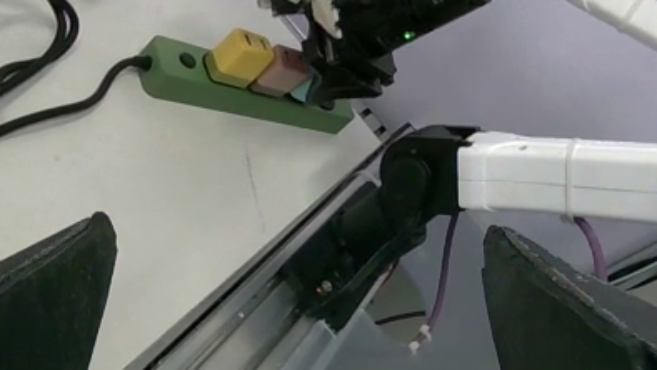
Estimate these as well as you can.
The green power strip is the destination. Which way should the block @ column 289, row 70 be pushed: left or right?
left
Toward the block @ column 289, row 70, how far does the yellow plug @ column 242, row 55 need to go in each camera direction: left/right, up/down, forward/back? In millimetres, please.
right: 37 millimeters; down: 7 millimeters; forward: 41 millimeters
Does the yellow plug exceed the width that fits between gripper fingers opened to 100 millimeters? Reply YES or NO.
NO
